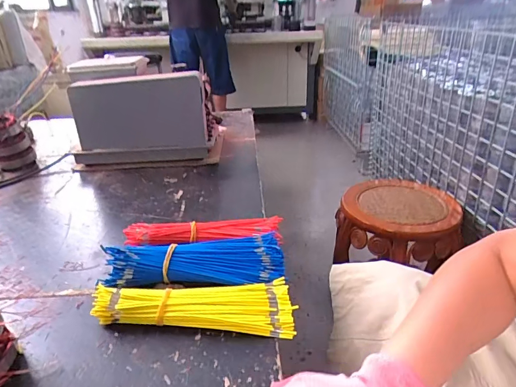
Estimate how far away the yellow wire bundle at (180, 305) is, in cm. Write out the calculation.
Edge pixels: (92, 293), (297, 309)
Physical size ≈ 25.5 cm
Size in the image = √((297 - 92)² + (309 - 293)²) = 206 px
Focal length ≈ 380 px
Distance from the camera = focal length · physical size / size in the image = 380 · 25.5 / 206 = 47.0 cm
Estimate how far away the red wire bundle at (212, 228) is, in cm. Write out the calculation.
Edge pixels: (123, 232), (279, 228)
Physical size ≈ 24.9 cm
Size in the image = √((279 - 123)² + (232 - 228)²) = 156 px
Distance from the camera = focal length · physical size / size in the image = 380 · 24.9 / 156 = 60.7 cm
